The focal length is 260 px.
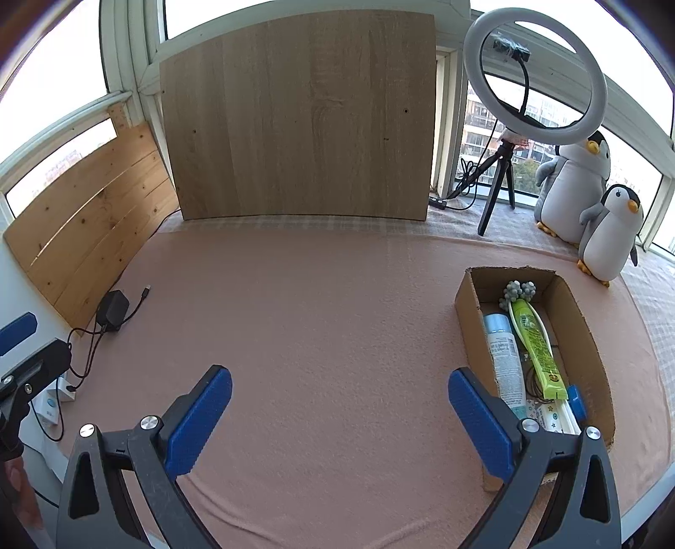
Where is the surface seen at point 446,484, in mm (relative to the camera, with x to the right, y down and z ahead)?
(106, 188, 189)

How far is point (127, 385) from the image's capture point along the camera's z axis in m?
0.266

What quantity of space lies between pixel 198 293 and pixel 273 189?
0.798 ft

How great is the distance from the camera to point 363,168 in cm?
42.2

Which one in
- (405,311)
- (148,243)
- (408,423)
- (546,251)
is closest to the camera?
(408,423)

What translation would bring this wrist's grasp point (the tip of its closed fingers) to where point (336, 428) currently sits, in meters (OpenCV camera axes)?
(-0.003, 0.101, 0.112)

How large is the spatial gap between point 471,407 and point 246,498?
0.242 m

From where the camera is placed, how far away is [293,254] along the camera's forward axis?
0.417m

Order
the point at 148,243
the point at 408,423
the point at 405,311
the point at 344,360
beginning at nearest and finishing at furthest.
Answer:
the point at 408,423, the point at 344,360, the point at 405,311, the point at 148,243

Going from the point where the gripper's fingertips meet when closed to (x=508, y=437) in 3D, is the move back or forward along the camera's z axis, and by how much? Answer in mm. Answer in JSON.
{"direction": "back", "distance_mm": 74}

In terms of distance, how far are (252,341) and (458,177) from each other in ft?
1.690

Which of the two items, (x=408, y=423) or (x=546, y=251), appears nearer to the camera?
(x=408, y=423)

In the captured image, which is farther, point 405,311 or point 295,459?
point 405,311

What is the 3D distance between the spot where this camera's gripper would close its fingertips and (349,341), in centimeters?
18.1

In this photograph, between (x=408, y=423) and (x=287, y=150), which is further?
(x=287, y=150)

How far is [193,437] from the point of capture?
0.221ft

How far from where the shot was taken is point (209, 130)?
39.7 cm

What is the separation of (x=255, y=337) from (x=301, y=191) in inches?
11.46

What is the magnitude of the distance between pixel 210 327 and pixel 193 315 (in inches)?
1.79

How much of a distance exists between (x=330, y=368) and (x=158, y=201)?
598 millimetres

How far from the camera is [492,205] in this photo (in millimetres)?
408

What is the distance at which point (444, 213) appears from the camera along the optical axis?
47.9 centimetres

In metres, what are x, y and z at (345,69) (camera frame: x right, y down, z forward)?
(0.011, -0.366, 0.309)

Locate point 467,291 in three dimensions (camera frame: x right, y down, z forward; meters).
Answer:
(0.153, -0.002, 0.284)

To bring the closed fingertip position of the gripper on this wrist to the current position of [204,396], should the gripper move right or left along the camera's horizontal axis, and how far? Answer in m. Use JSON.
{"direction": "left", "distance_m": 0.049}

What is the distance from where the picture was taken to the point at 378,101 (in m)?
0.341

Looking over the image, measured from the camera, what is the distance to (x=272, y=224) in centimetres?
48.5
